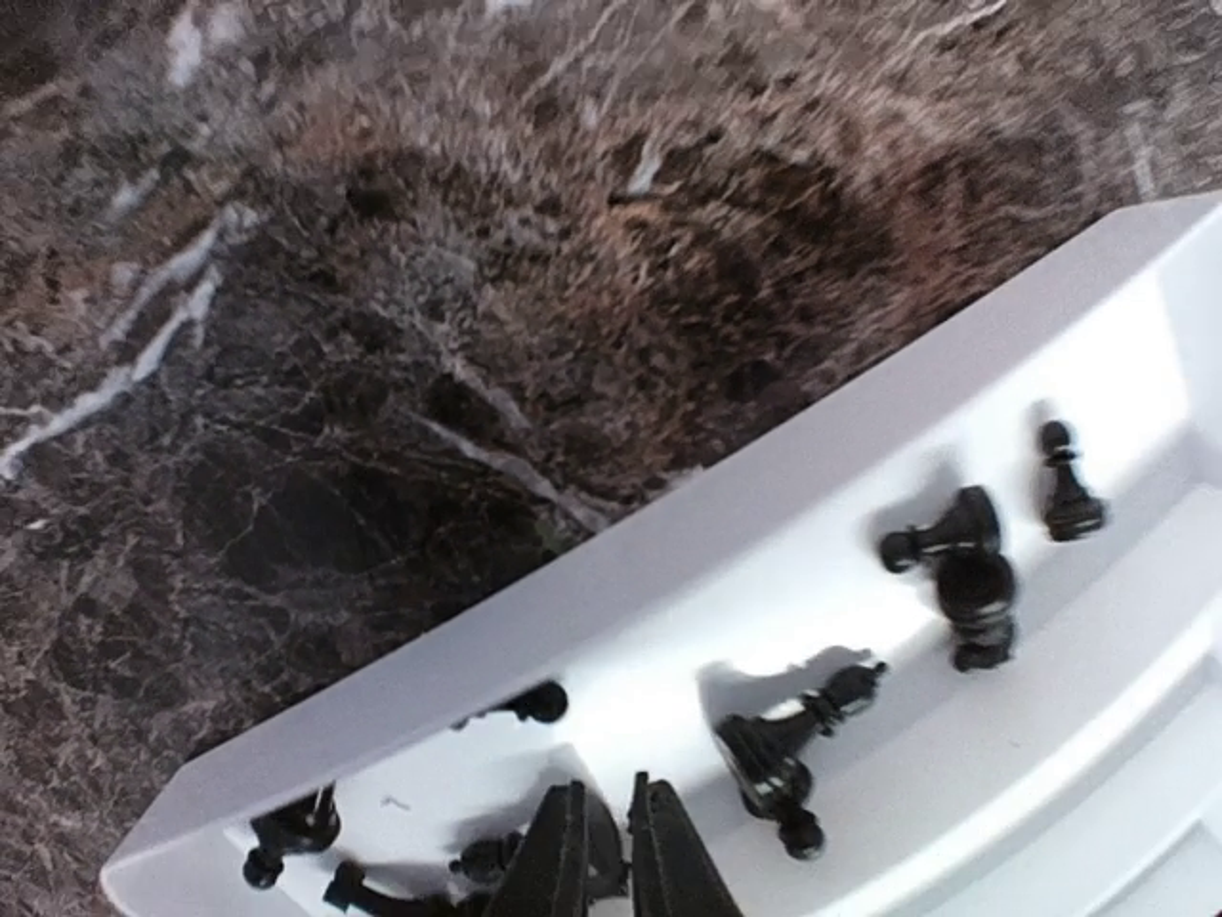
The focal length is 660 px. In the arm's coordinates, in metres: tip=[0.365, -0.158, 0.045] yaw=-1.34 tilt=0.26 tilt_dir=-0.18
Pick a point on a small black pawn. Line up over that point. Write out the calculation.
Small black pawn: at (1075, 514)
Where the gripper would land: (594, 717)
Gap right in the picture ≈ 0.098 m
Gap up in the picture ≈ 0.038 m
Picture right, in the arm's axes = (cos(yaw), sin(yaw)) = (cos(-1.34), sin(-1.34)) = (0.229, -0.973)
Picture up, in the arm's axes = (-sin(yaw), cos(yaw)) = (0.973, 0.229)
Move = gap right × picture right + gap up × picture up = 0.098 × (0.229, -0.973) + 0.038 × (0.973, 0.229) = (0.059, -0.087) m
New position = tip + move = (0.365, -0.158) + (0.059, -0.087) = (0.424, -0.245) m
Length of the move = √(0.059² + (-0.087)²) = 0.105 m
Already lined up (within 0.02 m)? 0.105 ≥ 0.02, so no
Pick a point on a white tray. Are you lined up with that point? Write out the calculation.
White tray: at (1045, 784)
Where the gripper would land: (594, 717)
Gap right in the picture ≈ 0.126 m
Gap up in the picture ≈ -0.046 m
Picture right, in the arm's axes = (cos(yaw), sin(yaw)) = (cos(-1.34), sin(-1.34)) = (0.229, -0.973)
Picture up, in the arm's axes = (-sin(yaw), cos(yaw)) = (0.973, 0.229)
Move = gap right × picture right + gap up × picture up = 0.126 × (0.229, -0.973) + (-0.046) × (0.973, 0.229) = (-0.016, -0.133) m
New position = tip + move = (0.365, -0.158) + (-0.016, -0.133) = (0.349, -0.291) m
Length of the move = √((-0.016)² + (-0.133)²) = 0.134 m
Lined up (within 0.02 m)? 0.134 ≥ 0.02, so no
